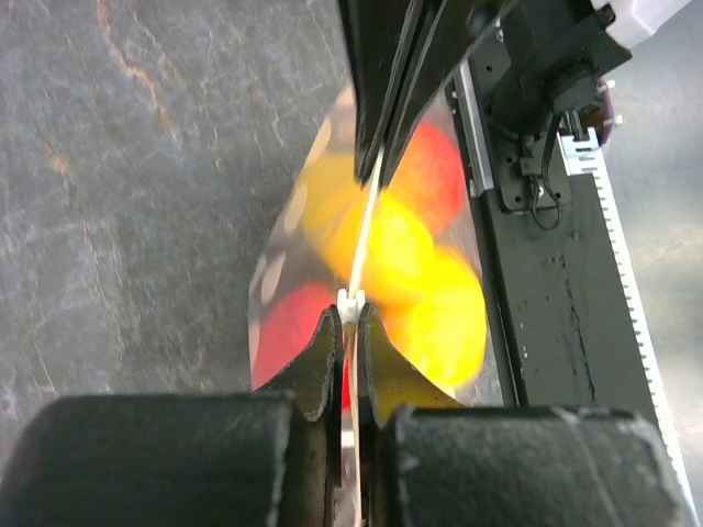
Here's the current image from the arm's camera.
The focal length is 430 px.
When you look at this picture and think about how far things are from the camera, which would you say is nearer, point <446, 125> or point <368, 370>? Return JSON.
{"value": "point <368, 370>"}
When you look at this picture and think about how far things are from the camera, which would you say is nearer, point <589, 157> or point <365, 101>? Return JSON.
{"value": "point <365, 101>"}
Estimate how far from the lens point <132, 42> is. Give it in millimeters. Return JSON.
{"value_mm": 417}
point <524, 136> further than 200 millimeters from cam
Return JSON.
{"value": true}
